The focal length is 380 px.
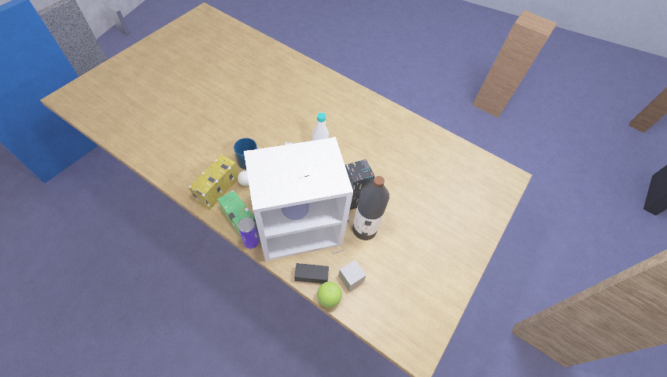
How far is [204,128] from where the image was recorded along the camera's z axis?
1530 mm

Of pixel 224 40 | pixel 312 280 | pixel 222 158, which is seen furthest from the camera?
pixel 224 40

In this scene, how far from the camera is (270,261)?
1.246m

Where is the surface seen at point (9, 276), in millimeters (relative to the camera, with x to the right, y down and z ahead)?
(-1727, 468, 2011)

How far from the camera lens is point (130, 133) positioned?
4.900 ft

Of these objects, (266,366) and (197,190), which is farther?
(266,366)

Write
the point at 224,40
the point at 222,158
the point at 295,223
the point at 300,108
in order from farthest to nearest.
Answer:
the point at 224,40 → the point at 300,108 → the point at 222,158 → the point at 295,223

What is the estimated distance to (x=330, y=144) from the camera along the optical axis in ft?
3.546

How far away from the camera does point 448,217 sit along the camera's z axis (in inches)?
54.22

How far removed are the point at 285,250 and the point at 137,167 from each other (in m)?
0.658

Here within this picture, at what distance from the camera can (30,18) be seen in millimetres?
1802

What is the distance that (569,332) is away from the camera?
1704mm

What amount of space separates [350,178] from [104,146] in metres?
0.973

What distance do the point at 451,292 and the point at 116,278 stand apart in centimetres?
176.5

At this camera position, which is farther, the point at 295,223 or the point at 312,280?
the point at 312,280

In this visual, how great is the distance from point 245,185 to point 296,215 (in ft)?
1.155

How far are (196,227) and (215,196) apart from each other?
1.010 metres

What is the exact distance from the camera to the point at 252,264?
83.87 inches

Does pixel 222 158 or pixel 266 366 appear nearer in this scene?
pixel 222 158

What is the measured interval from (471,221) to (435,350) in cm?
48.2

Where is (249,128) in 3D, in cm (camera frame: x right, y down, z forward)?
(-34.4, -24.7, 154.5)

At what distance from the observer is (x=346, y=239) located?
4.285 feet

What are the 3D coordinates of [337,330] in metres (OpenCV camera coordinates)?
(0.023, 0.741, 1.968)
